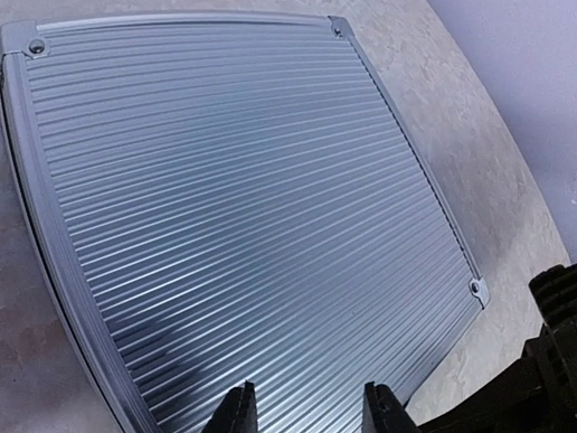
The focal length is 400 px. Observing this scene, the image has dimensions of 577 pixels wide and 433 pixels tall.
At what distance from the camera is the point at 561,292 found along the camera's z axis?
0.09m

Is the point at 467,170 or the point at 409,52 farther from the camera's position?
the point at 409,52

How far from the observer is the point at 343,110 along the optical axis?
20.1 cm

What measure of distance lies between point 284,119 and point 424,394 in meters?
0.20

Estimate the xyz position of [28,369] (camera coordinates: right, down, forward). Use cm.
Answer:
(-10.9, 6.4, 13.2)

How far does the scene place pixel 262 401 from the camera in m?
0.12

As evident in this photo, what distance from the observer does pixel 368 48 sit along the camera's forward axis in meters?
0.37

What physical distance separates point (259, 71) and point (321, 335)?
4.77 inches

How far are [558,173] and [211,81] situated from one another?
24.62 inches

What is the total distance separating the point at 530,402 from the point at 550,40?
0.59m

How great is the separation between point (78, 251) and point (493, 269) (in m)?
0.36

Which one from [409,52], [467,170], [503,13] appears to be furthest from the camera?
[503,13]

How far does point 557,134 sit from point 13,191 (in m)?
0.69

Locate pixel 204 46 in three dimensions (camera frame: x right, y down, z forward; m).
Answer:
(-0.039, -0.076, 0.165)

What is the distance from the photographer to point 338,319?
0.505 feet

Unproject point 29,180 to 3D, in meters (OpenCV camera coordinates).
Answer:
(-0.083, -0.011, 0.108)

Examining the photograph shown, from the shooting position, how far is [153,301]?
119mm

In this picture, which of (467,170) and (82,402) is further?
(467,170)

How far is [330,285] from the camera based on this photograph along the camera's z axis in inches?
6.21

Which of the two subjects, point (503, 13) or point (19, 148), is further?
point (503, 13)

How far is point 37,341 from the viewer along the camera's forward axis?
0.456ft

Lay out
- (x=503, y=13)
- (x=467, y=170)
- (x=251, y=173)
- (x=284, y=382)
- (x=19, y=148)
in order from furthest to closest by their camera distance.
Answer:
(x=503, y=13) → (x=467, y=170) → (x=251, y=173) → (x=284, y=382) → (x=19, y=148)

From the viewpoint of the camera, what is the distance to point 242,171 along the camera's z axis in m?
0.15
